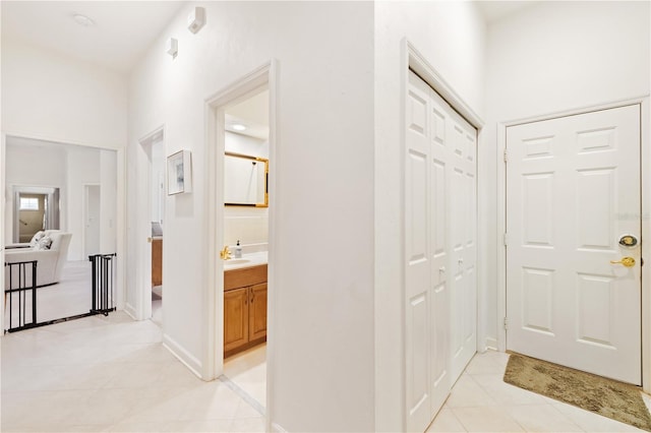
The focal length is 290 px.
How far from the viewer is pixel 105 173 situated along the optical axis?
419 centimetres

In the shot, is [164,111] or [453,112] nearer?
[453,112]

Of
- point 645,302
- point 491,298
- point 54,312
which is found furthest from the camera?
point 54,312

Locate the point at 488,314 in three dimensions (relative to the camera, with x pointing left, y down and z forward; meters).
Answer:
(-1.52, 0.92, 2.75)

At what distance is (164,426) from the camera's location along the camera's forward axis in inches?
67.2

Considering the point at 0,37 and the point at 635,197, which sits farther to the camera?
the point at 0,37

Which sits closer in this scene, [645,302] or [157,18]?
[645,302]

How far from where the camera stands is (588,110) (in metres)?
2.27

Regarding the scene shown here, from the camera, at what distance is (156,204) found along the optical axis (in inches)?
218

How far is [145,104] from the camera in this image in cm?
325

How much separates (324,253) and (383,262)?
0.93ft

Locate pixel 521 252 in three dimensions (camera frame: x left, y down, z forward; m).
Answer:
(-1.73, 0.32, 2.60)

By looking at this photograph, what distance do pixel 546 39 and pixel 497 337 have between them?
2.61m

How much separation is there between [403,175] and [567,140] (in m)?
1.93

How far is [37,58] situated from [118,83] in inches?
29.0

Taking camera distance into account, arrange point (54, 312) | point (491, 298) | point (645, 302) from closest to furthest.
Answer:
point (645, 302) < point (491, 298) < point (54, 312)

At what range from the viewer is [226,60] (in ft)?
6.66

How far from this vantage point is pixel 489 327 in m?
2.75

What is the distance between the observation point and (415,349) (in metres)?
1.51

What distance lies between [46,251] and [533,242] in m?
6.86

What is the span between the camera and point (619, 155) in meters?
2.16

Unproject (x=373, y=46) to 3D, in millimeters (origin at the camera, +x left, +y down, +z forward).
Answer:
(-198, -699, 1209)

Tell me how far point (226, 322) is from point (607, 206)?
3.11 meters
